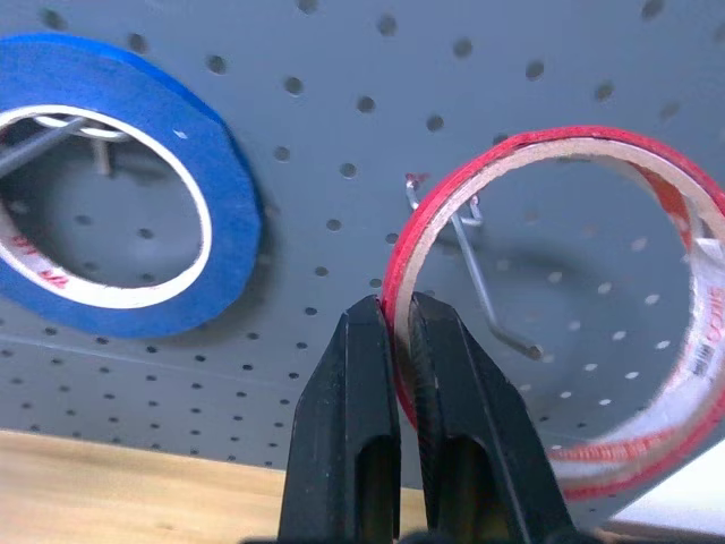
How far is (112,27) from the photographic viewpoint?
12.7 cm

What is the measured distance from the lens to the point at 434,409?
6.8 centimetres

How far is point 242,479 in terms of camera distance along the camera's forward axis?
279mm

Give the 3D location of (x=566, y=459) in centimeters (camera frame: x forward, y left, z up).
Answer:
(10.2, -4.8, -4.3)

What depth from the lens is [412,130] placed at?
0.147m

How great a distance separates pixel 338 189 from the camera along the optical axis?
15.9cm

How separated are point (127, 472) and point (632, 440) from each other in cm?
27.3

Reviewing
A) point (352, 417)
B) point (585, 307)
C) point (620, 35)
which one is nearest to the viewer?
point (352, 417)

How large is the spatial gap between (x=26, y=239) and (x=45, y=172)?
34 mm

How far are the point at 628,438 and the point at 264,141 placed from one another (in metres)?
0.132

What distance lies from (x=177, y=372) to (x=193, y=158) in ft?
0.411

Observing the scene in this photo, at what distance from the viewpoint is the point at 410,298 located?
8.9cm

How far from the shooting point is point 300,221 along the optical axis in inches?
6.55

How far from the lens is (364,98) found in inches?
5.54

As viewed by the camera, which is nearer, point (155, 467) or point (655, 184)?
point (655, 184)

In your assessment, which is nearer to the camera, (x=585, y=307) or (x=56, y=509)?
(x=585, y=307)

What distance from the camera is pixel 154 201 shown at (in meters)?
0.161

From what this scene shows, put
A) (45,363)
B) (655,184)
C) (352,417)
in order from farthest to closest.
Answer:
(45,363) → (655,184) → (352,417)

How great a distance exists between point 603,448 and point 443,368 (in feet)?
0.190

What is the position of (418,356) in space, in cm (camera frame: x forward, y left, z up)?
(8.0, -1.1, -1.5)

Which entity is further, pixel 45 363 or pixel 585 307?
pixel 45 363

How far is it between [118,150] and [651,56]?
17.2cm

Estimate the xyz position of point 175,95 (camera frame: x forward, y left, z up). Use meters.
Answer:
(0.134, 0.056, 0.054)
